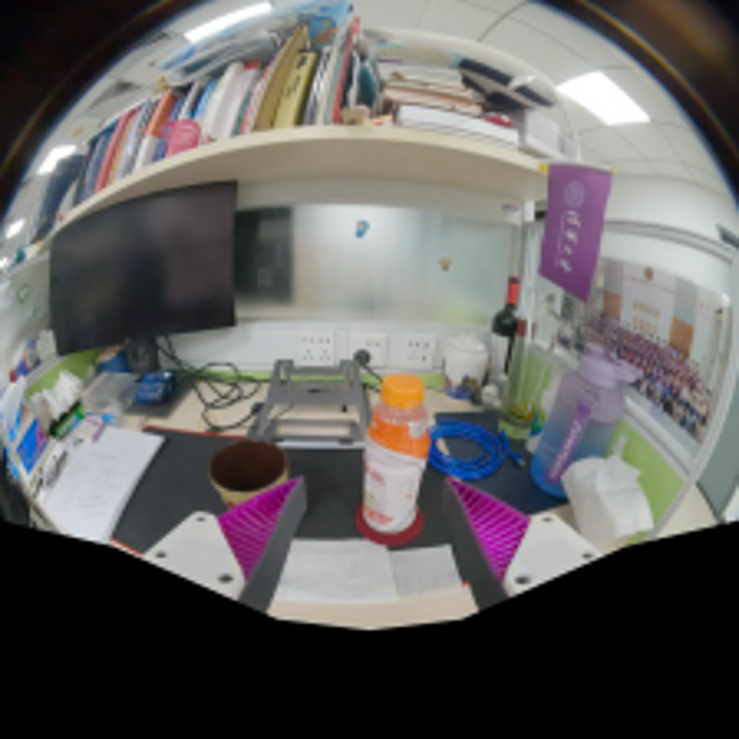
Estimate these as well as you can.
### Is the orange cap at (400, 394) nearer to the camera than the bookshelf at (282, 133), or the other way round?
Weighing the bookshelf at (282, 133) against the orange cap at (400, 394) for camera distance, the nearer is the orange cap.

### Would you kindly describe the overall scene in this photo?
This is an office workspace seen through a wide-angle lens, with a cluttered desk below a shelf packed with books and papers. A dark monitor, a laptop stand, cables, drink containers and tissues are spread around the desk. A purple banner and a large group photo can be seen on the right.

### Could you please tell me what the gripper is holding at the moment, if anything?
Nothing; the jaws are open.

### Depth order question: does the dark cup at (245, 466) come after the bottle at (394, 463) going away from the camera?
yes

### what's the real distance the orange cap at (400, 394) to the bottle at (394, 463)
The real-world distance between the orange cap at (400, 394) and the bottle at (394, 463) is approximately 0.066 meters.

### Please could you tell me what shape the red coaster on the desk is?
Round, like a flat disc.

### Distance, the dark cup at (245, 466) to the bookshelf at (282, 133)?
The 3D distance between the dark cup at (245, 466) and the bookshelf at (282, 133) comes to 0.449 meters.

